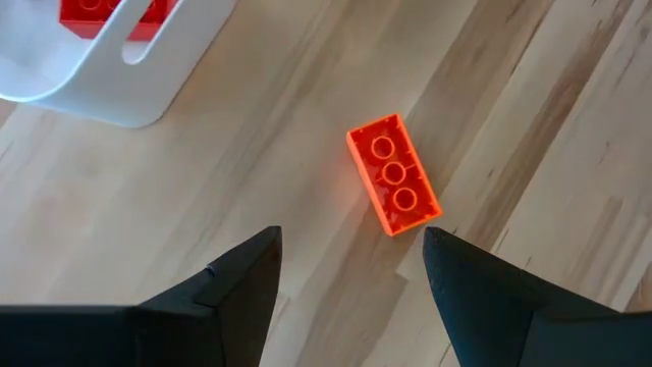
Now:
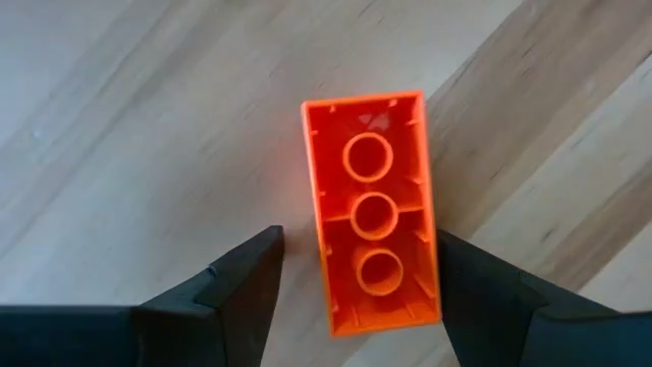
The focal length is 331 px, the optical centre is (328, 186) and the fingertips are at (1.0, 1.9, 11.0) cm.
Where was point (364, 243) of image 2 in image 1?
[392, 187]
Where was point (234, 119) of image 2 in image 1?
[314, 149]
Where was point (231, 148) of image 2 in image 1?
[315, 163]
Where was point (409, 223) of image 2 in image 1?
[412, 175]
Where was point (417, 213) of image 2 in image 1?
[414, 169]
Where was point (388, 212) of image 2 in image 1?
[401, 171]
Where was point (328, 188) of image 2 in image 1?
[369, 166]
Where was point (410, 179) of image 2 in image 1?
[406, 153]
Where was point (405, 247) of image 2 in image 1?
[413, 187]
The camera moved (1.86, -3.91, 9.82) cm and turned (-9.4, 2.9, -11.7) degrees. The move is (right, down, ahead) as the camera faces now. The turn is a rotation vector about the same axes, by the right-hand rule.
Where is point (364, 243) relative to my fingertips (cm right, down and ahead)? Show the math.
Same point in image 1: (392, 187)
Lens distortion: small
With the camera's turn undone = (392, 187) rotated by (9.4, -2.9, 11.7) degrees = (379, 144)
Disparity in y = 144 - 243 = -99 px
Pixels from centre = 144 - 186 = -42 px
Depth = (focal length * move down - pixels from centre * move ahead) / disparity = (331 * (-3.91) - (-42) * 9.82) / (-99) = (-1294.21 - (-412.44)) / (-99) = -881.77 / (-99) = 8.9 cm
Right of the camera = (x - centre x) * depth / focal length = (364 - 328) * 8.9 / 331 = 1.0 cm
Down from the camera = (y - centre y) * depth / focal length = (243 - 186) * 8.9 / 331 = 1.5 cm
From the fingertips = (right, down, depth) - fingertips = (1.0, 1.5, 8.9) - (1.0, 1.9, 11.0) = (0.0, -0.4, -2.1) cm
Would closing now pinch that exact spot? maybe
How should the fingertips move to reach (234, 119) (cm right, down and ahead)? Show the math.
Same point in image 1: (314, 149)
Lens distortion: small
With the camera's turn undone = (314, 149) rotated by (9.4, -2.9, 11.7) degrees = (310, 89)
Disparity in x = 310 - 234 = 76 px
Pixels from centre = 310 - 328 = -18 px
Depth = (focal length * move right - pixels from centre * move ahead) / disparity = (331 * 1.86 - (-18) * 9.82) / 76 = (615.66 - (-176.76)) / 76 = 792.42 / 76 = 10.4 cm
Right of the camera = (x - centre x) * depth / focal length = (234 - 328) * 10.4 / 331 = -3.0 cm
Down from the camera = (y - centre y) * depth / focal length = (119 - 186) * 10.4 / 331 = -2.1 cm
From the fingertips = (right, down, depth) - fingertips = (-3.0, -2.1, 10.4) - (1.0, 1.9, 11.0) = (-4.0, -4.0, -0.6) cm
Would closing now pinch that exact spot? no
